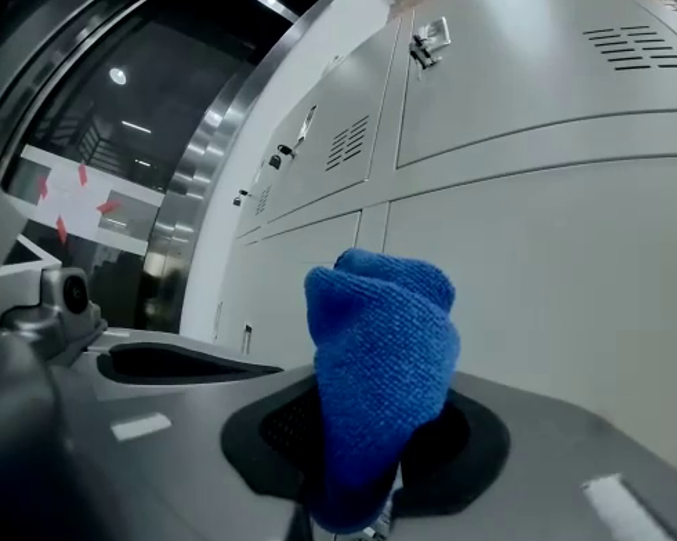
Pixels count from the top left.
Q: distance between the spot at (x=406, y=185) and the spot at (x=516, y=155) (mm)?
77mm

What's farther from the viewpoint: the spot at (x=469, y=336) or the spot at (x=491, y=391)?
The spot at (x=469, y=336)

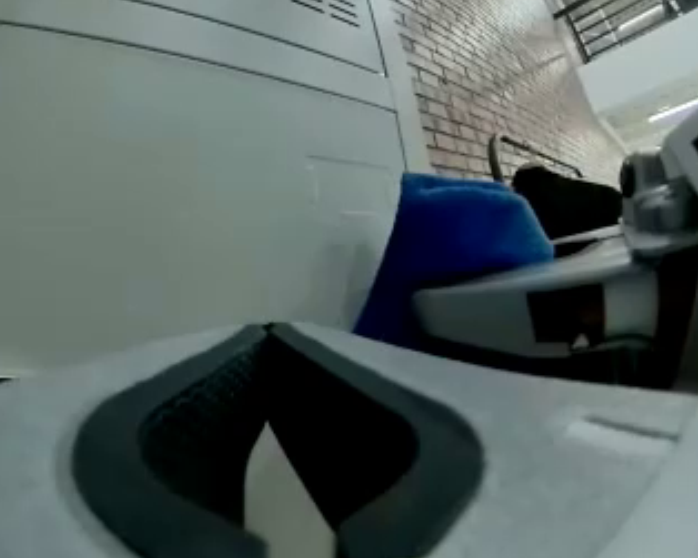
Q: distance between the spot at (x=539, y=276) and the spot at (x=125, y=116) (mm)?
180mm

What's farther from the viewpoint: the spot at (x=539, y=276) or the spot at (x=281, y=261)?
The spot at (x=281, y=261)

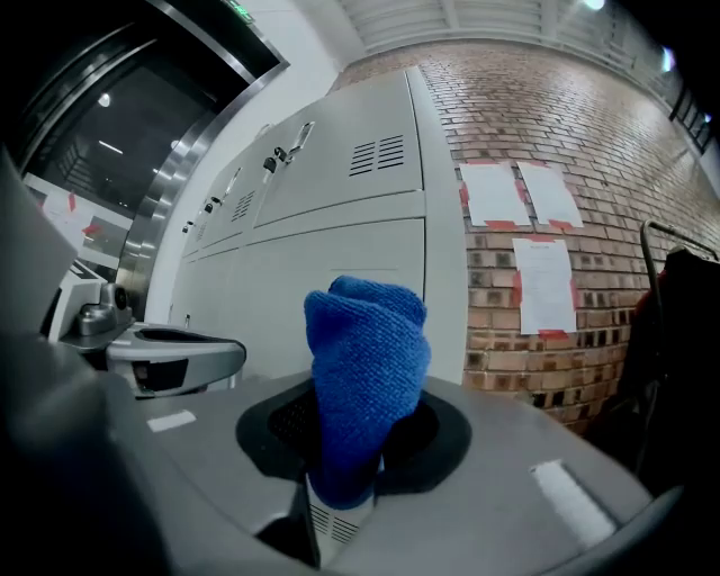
Q: distance between the spot at (x=270, y=252) and the spot at (x=459, y=163) (mm)?
787mm

What's farther from the viewpoint: the spot at (x=459, y=163) or the spot at (x=476, y=262)?
The spot at (x=459, y=163)

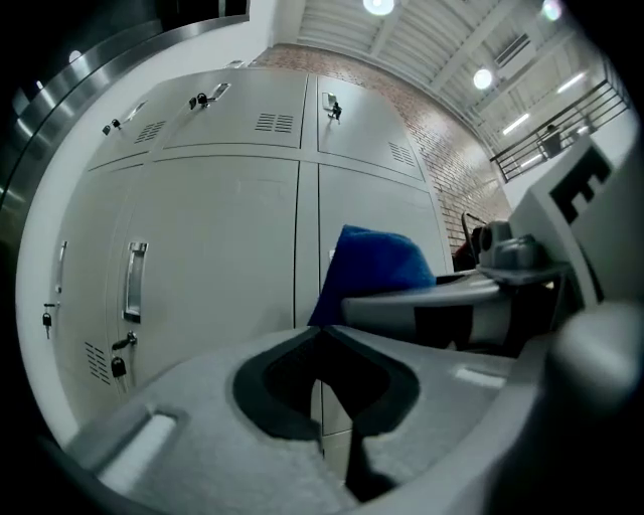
Q: distance between the spot at (x=239, y=326) and the spot at (x=253, y=259) (mm)?
81mm

What's farther from the viewpoint: the spot at (x=253, y=259) or the spot at (x=373, y=339)?
The spot at (x=253, y=259)

